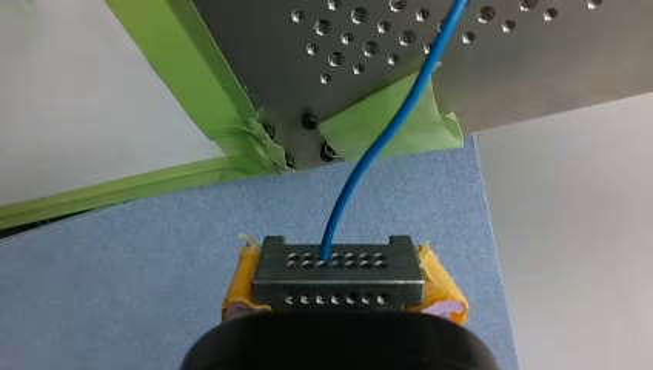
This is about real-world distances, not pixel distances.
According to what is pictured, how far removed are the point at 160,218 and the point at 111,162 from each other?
0.220ft

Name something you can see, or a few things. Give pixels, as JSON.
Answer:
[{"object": "perforated metal block", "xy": [339, 270]}, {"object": "blue cable", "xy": [385, 139]}]

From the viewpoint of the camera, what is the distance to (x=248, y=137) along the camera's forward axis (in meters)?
0.315

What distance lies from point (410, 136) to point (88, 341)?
1.300ft

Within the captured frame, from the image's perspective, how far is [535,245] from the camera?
47.8 cm

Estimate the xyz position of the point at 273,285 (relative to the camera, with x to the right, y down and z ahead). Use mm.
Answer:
(-13, 20, 108)

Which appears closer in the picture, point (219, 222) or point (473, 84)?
point (473, 84)

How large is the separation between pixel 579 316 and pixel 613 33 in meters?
0.458

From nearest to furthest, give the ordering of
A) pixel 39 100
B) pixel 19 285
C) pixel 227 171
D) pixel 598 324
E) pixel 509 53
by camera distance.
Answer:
1. pixel 509 53
2. pixel 39 100
3. pixel 227 171
4. pixel 19 285
5. pixel 598 324

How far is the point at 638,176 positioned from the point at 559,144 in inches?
3.40

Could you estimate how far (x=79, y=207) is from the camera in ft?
1.277

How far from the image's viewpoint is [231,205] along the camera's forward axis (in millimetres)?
382

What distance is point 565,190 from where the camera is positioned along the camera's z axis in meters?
0.416

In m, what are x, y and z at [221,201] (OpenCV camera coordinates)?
(-0.088, 0.003, 0.379)

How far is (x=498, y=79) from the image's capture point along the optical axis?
0.267 metres

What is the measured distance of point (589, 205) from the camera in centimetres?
43.1

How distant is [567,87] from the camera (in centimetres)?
26.9

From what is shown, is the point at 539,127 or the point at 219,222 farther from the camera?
the point at 219,222
